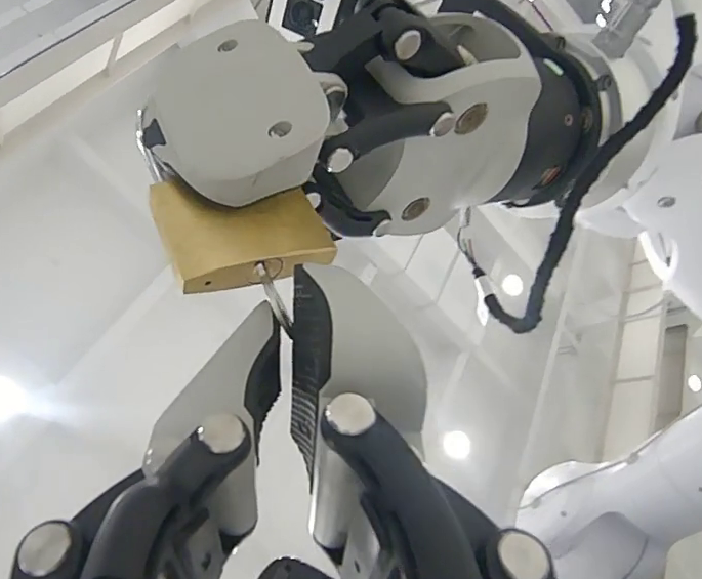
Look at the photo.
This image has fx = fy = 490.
Input: If you measured straight from the lock located at (x=242, y=237) to point (x=298, y=155) with a ruler, what would you get?
(a) 2.4 centimetres
(b) 4.2 centimetres
Output: a
Input: Point (x=469, y=72) farther than the lock located at (x=242, y=237) by?
(a) 2.4 centimetres
(b) 4.3 centimetres
Output: a
Input: What's the camera depth reading for point (x=498, y=30)?
(a) 9.4 centimetres
(b) 16.2 centimetres
(c) 5.4 centimetres
Output: b
Input: Compared with point (x=400, y=276), is point (x=298, y=155) farther from the camera?
(a) No
(b) Yes
Output: a
